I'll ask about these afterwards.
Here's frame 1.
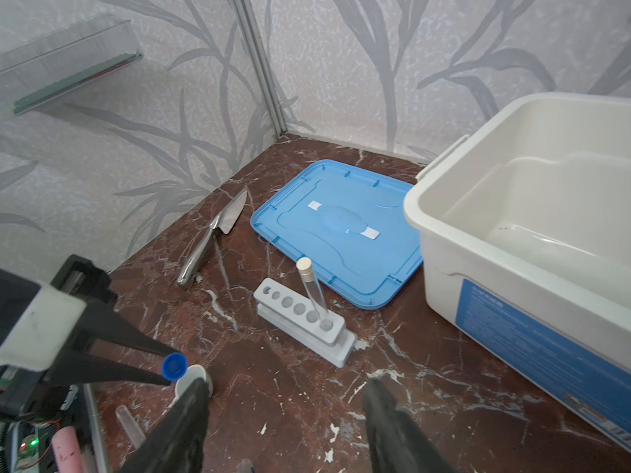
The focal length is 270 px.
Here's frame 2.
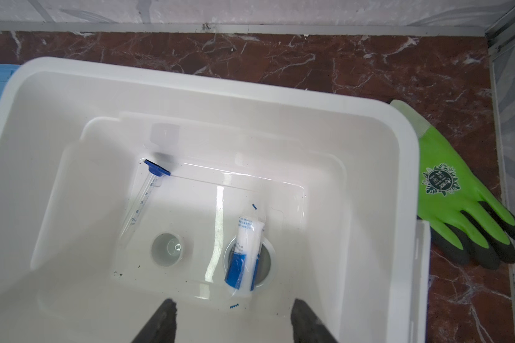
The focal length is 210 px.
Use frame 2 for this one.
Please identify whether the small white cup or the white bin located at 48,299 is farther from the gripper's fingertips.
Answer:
white bin
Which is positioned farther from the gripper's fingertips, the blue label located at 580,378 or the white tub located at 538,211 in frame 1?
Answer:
white tub
